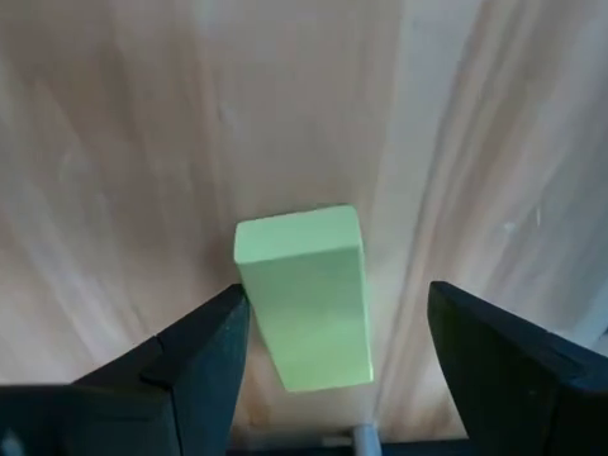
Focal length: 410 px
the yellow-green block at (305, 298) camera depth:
10.3 centimetres.
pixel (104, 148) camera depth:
9.3 centimetres.
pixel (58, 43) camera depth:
7.8 centimetres.
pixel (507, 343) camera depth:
7.1 centimetres.
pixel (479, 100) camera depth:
9.0 centimetres.
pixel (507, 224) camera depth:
11.6 centimetres.
